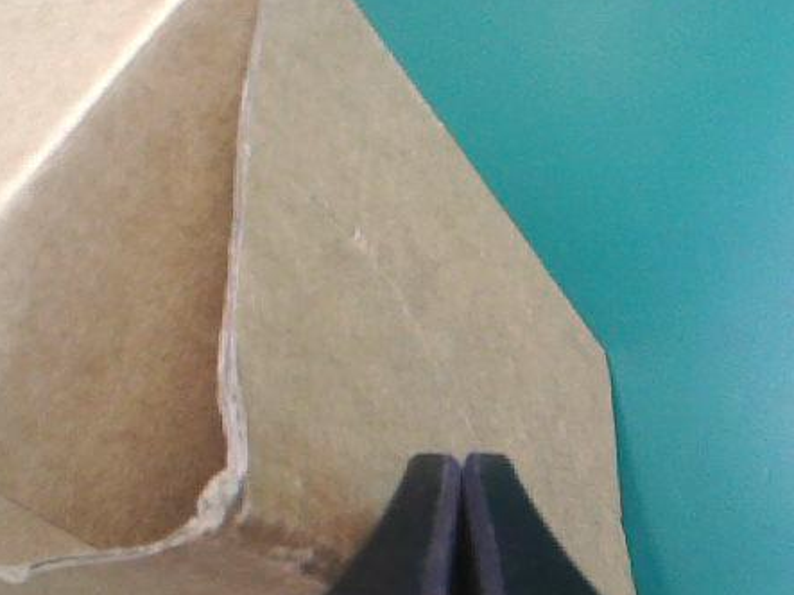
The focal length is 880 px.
**Question:** How big is the sideways gap from the hand to the box at pixel (379, 310), and which way (cm)?
**Answer:** left by 1.3

**Question:** how far ahead along the gripper direction is the box at pixel (379, 310)
(Unit: cm)
**Answer:** 3.5

**Question:** Which one, up or down in the camera frame, makes the tool point straight at the box at pixel (379, 310)?
**Answer:** up

